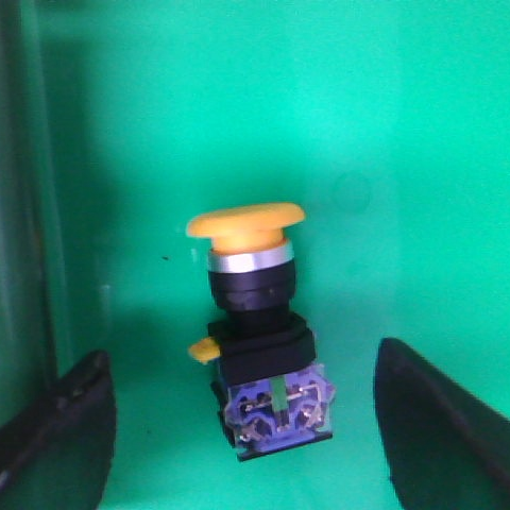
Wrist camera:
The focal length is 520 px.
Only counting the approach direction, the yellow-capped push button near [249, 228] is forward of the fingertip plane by 1.2 in.
